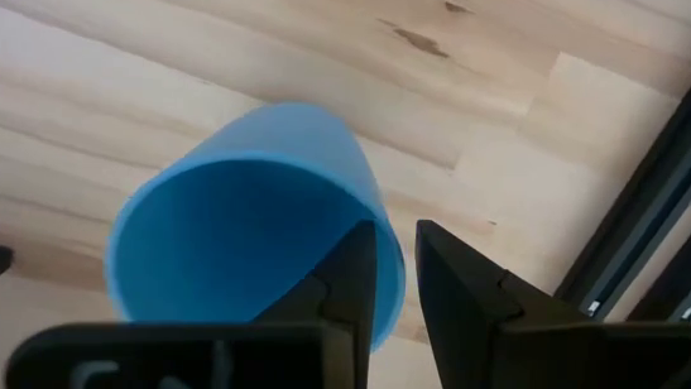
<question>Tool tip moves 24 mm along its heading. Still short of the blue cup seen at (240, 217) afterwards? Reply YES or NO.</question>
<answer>YES</answer>
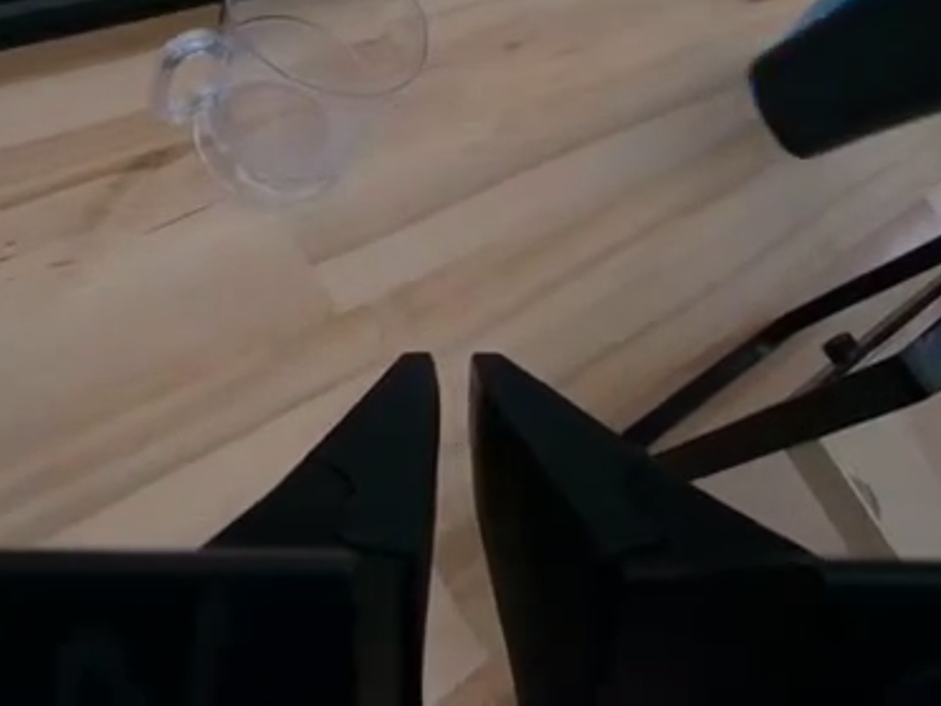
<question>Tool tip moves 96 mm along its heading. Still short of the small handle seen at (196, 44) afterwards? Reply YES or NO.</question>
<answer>YES</answer>
